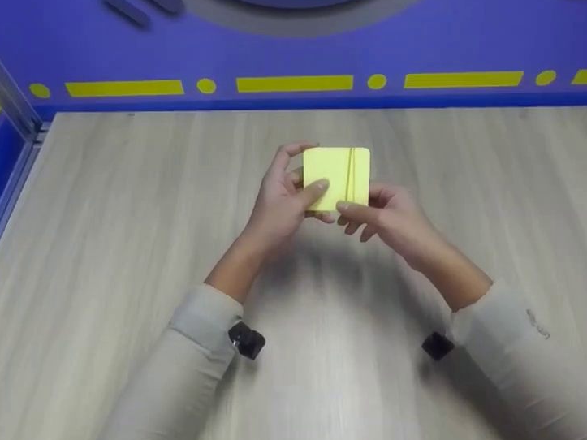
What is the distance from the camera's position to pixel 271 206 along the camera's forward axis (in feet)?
1.662

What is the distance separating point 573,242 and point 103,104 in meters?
0.862

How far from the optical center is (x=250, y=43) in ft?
2.404

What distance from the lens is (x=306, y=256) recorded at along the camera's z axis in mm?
665

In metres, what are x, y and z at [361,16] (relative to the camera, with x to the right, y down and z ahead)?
(0.111, -0.333, 0.688)

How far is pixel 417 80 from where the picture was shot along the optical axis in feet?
2.603

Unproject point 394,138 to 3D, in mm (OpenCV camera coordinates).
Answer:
(188, -151, 788)

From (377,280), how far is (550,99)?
52.7cm

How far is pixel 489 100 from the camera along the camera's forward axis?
2.695ft

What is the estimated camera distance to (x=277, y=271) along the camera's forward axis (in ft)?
2.136

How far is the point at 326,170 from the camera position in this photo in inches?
21.54

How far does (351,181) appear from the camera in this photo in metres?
0.543

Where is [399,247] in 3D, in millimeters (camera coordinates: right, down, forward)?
(122, 31, 494)

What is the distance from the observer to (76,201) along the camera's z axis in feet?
2.416
